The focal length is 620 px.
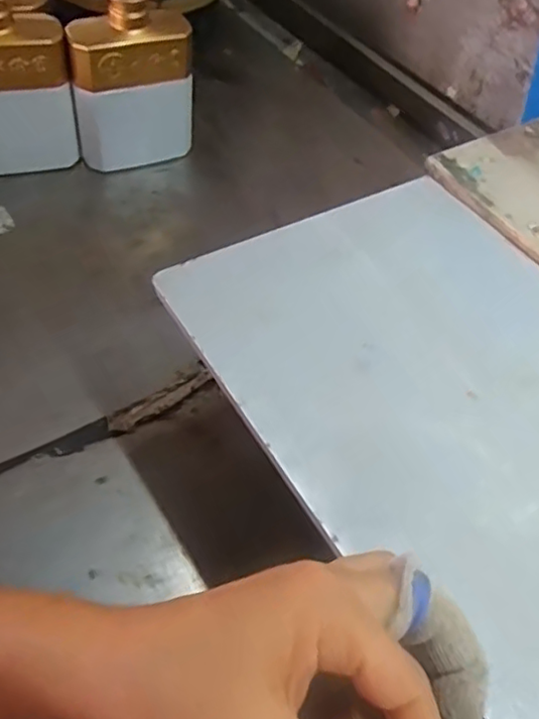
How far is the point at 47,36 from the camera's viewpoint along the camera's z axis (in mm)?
527

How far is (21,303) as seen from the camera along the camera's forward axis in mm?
522

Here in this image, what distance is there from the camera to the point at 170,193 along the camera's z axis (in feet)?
1.993

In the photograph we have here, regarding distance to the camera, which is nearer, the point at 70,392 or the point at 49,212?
the point at 70,392

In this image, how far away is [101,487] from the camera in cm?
43.9

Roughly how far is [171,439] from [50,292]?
178mm

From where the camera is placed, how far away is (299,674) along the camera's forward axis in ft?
0.628

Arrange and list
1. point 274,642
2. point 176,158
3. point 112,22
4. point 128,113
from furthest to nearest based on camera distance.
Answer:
point 176,158 > point 128,113 > point 112,22 > point 274,642

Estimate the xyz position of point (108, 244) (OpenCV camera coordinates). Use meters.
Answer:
(-0.149, -0.107, 0.569)

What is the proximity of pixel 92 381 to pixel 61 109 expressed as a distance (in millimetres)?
273

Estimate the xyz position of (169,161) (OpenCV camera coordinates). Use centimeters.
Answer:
(-10.5, -20.8, 64.4)

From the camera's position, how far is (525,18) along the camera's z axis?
1.894 ft

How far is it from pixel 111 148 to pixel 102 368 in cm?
24.7

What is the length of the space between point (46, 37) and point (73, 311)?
0.240 m

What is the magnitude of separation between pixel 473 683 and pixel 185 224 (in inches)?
18.68

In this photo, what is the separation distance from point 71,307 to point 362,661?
40.8cm

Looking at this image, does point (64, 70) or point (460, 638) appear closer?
point (460, 638)

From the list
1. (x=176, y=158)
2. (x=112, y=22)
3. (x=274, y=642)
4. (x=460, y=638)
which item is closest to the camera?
(x=274, y=642)

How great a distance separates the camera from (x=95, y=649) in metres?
0.208

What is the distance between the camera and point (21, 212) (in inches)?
23.56

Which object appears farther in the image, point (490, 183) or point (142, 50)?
point (142, 50)

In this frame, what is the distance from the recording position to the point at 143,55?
53.8 centimetres

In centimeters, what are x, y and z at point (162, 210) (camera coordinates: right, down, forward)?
(-10.4, -14.5, 59.5)
